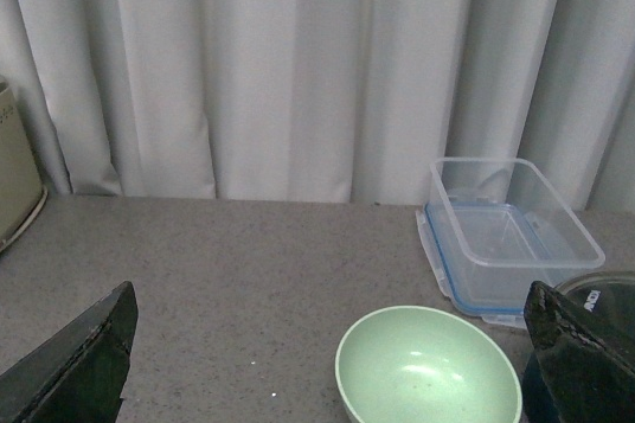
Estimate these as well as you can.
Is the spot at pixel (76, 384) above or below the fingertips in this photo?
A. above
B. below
B.
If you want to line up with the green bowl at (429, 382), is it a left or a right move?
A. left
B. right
B.
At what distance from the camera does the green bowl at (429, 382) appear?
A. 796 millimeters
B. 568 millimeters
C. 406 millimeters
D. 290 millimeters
C.
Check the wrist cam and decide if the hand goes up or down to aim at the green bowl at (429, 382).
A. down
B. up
A.
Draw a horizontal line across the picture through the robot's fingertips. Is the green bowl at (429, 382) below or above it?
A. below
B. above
A.
